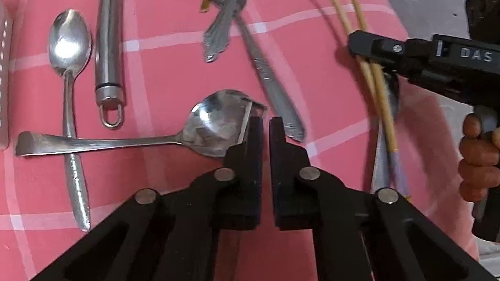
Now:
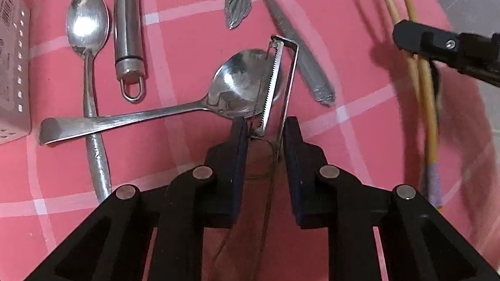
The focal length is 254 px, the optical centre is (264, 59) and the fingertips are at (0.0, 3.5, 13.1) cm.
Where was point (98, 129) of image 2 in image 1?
[77, 150]
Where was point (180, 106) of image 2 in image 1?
[157, 138]
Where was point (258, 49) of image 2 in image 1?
[233, 90]
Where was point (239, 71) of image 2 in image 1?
[215, 109]
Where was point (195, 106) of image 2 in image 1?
[171, 140]
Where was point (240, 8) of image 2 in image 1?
[218, 42]
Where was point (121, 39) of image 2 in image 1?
[103, 65]
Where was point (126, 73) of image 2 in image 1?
[106, 100]
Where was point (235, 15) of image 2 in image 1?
[213, 49]
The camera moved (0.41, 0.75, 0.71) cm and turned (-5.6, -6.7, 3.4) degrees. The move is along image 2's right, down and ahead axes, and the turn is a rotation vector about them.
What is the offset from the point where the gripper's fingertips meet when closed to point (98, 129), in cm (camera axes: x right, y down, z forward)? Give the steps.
Same point in image 1: (77, 150)
Lens distortion: too large to triangulate
Depth ~ 12.0 cm
Right of the camera ~ -9.6 cm
Down from the camera ~ 4.0 cm
From the fingertips = (right, down, depth) - fingertips = (-9.6, 4.0, 12.0) - (0.0, 3.5, 13.1) = (-9.6, 0.5, -1.1) cm
Would the fingertips close on that exact spot? no
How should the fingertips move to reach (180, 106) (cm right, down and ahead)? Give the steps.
Same point in image 1: (157, 138)
Lens distortion: too large to triangulate
Depth ~ 13.8 cm
Right of the camera ~ -4.8 cm
Down from the camera ~ 2.7 cm
From the fingertips = (right, down, depth) - fingertips = (-4.8, 2.7, 13.8) - (0.0, 3.5, 13.1) = (-4.8, -0.8, 0.7) cm
Would the fingertips close on that exact spot? maybe
